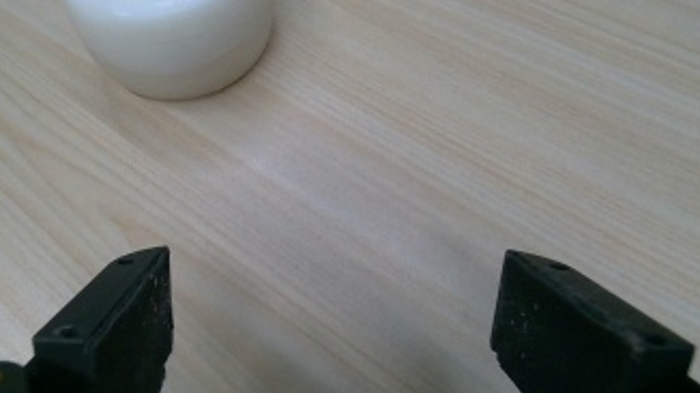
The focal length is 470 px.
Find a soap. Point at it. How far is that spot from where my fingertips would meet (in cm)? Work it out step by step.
Where the fingertips would meet: at (323, 267), depth: about 11.2 cm
Soap: at (175, 35), depth: about 13.2 cm
Ahead = object depth - fingertip depth = 13.2 - 11.2 = 2.0 cm
Right of the fingertips: about -4.1 cm
Down from the fingertips: about -6.5 cm
Total distance = sqrt(ahead^2 + right^2 + down^2) = sqrt(2.0^2 + (-4.1)^2 + (-6.5)^2) = 7.9 cm
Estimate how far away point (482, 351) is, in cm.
12.4
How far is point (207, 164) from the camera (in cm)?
15.0
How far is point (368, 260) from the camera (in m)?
0.14
